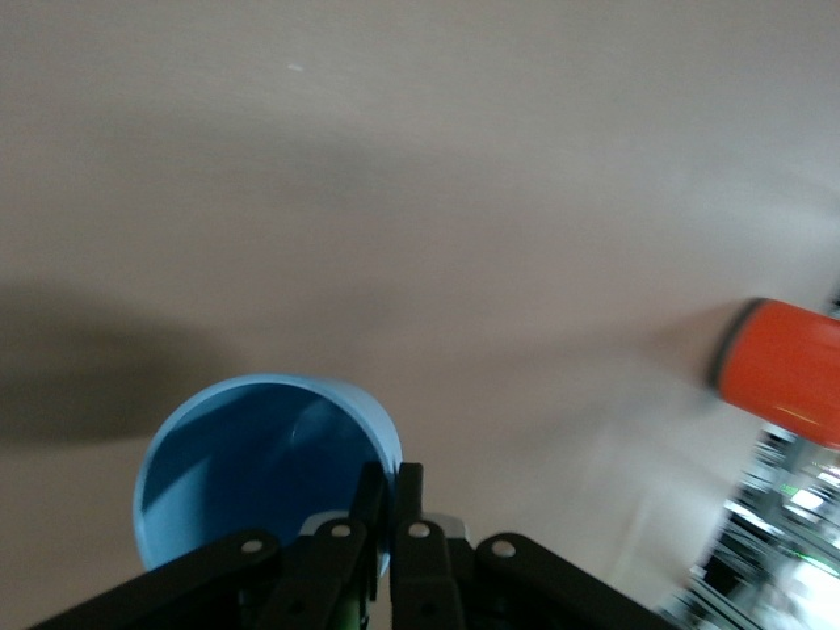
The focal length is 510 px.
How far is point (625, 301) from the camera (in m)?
0.55
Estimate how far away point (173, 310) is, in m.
0.26
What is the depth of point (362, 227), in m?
0.31
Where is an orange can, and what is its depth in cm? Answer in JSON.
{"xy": [777, 361], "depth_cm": 71.9}
